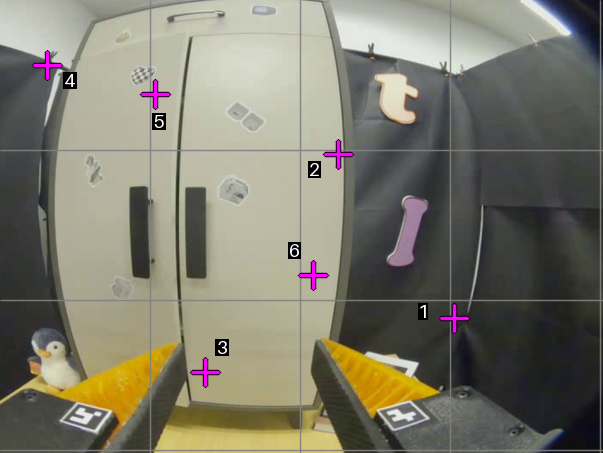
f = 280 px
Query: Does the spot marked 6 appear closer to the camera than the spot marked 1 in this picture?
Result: Yep.
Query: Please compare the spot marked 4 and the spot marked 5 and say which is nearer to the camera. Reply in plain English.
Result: Looks like the spot marked 5.
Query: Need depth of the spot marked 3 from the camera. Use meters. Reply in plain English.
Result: 0.388 m from the camera.
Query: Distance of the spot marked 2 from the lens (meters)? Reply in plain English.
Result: Estimated at 0.409 m.
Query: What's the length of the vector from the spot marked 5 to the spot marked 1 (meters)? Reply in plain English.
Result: I get 1.316 m.
